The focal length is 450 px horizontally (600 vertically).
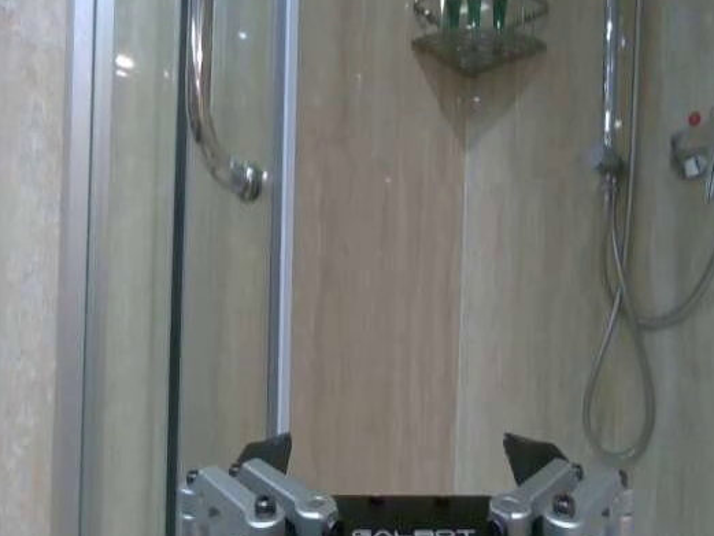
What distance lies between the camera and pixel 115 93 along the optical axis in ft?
2.031

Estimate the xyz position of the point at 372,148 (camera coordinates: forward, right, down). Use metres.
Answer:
(0.955, 0.033, -0.188)

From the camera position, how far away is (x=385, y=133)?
98.0 cm

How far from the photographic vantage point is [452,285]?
1.110m

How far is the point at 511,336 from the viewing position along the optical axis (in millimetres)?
1007

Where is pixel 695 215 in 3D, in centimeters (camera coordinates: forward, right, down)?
(75.4, 59.1, -6.9)

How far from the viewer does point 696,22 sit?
77.8 cm

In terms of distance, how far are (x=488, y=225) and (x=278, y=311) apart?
2.876 feet

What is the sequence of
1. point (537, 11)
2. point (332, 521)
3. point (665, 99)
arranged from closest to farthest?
point (332, 521) < point (665, 99) < point (537, 11)

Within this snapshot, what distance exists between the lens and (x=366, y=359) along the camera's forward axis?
3.088 ft

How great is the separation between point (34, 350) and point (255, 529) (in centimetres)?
59.2

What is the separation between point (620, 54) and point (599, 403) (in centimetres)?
50.9

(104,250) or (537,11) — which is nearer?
(104,250)

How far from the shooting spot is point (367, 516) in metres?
0.142

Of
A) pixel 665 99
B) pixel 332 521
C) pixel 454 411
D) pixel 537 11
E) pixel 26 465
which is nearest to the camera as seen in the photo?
pixel 332 521

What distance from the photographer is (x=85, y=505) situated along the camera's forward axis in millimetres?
585

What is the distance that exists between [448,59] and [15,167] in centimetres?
86.6

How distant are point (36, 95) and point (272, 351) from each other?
0.511 m

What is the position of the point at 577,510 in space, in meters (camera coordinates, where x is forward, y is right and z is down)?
(0.137, 0.071, 0.059)

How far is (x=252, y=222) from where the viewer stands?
2.541 feet

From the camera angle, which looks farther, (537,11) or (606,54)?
(537,11)

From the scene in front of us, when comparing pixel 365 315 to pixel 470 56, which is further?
pixel 470 56

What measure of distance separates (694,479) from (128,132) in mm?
986
